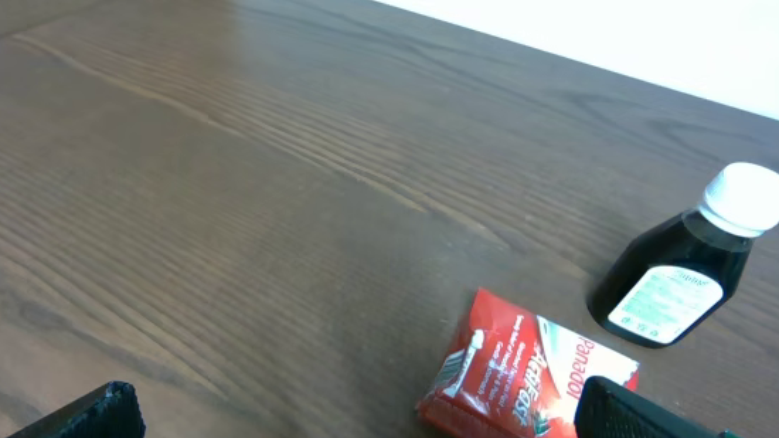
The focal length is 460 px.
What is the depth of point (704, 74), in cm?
49.1
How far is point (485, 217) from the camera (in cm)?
33.4
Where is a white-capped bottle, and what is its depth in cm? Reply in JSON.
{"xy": [673, 277], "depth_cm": 23.1}
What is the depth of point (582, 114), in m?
0.451
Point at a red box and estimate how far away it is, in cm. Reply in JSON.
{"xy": [503, 397], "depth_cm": 20.6}
